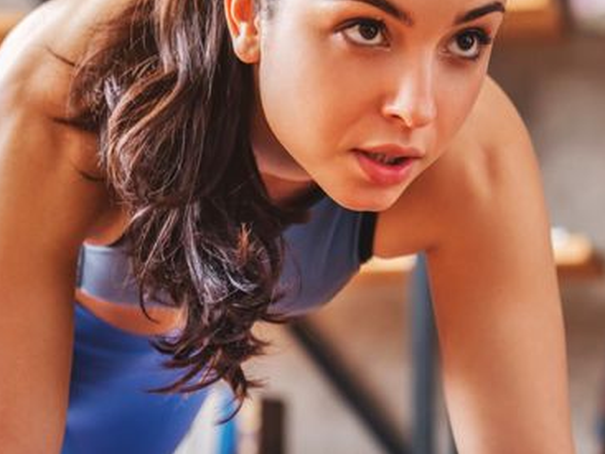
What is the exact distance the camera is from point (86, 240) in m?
1.41

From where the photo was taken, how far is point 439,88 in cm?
124

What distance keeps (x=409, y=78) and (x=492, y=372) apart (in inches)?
11.4

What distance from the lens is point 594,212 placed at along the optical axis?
380 cm

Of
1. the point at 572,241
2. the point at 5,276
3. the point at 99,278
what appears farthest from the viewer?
the point at 572,241

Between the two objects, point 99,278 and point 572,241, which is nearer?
point 99,278

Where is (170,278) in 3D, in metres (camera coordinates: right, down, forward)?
(-0.09, 0.03, 1.37)

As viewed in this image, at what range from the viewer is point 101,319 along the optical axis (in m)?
1.69

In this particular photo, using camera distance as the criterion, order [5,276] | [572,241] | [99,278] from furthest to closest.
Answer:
[572,241] → [99,278] → [5,276]

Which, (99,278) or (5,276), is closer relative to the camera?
(5,276)

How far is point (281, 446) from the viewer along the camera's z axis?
12.1 feet

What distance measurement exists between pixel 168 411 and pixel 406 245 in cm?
42

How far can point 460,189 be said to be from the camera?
4.72ft

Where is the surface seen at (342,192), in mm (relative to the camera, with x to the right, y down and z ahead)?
(24, -21, 1262)

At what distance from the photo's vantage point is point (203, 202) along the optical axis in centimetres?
134

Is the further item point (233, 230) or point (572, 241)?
point (572, 241)

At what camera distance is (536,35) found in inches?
146

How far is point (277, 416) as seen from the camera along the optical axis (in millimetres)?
3682

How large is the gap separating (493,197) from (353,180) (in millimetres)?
215

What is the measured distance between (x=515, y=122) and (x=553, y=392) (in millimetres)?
206

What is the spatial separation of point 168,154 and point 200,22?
0.30ft

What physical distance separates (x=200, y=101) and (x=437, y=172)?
0.67ft

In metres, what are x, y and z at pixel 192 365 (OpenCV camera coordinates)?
(-0.08, 0.10, 1.51)
